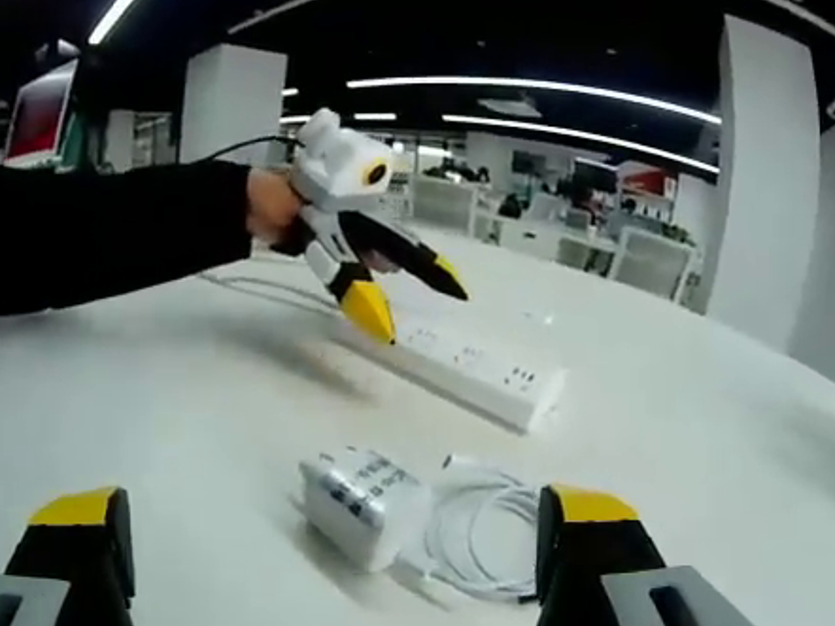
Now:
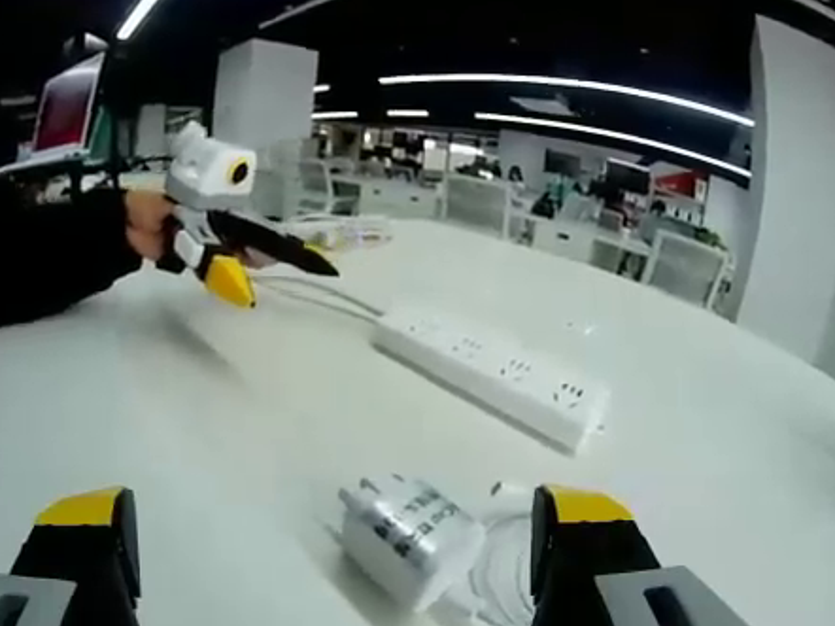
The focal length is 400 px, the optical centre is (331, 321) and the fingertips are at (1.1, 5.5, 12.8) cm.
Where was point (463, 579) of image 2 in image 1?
[417, 541]
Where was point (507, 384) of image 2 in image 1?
[457, 369]
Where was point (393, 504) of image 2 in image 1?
[347, 471]
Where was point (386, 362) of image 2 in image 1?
[342, 351]
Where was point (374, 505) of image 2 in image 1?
[330, 473]
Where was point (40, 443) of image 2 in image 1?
[26, 441]
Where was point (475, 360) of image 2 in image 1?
[428, 348]
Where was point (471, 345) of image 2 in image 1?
[425, 334]
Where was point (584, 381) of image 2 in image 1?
[538, 366]
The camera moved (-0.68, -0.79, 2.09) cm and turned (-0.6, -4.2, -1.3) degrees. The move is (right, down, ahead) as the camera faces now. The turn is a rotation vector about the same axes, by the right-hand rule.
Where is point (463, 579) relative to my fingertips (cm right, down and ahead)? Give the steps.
Same point in image 1: (417, 541)
Lens distortion: too large to triangulate
Estimated depth ≈ 13.5 cm
Right of the camera ≈ 5.5 cm
Down from the camera ≈ 10.8 cm
Offset = (right, down, depth) − fingertips = (5.5, 10.8, 13.5) − (1.1, 5.5, 12.8) = (4.4, 5.3, 0.7) cm
Would closing now pinch that exact spot? no
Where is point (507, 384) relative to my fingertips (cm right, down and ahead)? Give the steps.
Same point in image 1: (457, 369)
Lens distortion: too large to triangulate
Estimated depth ≈ 25.8 cm
Right of the camera ≈ 12.2 cm
Down from the camera ≈ 4.5 cm
Offset = (right, down, depth) − fingertips = (12.2, 4.5, 25.8) − (1.1, 5.5, 12.8) = (11.1, -1.0, 13.0) cm
Would closing now pinch that exact spot? no
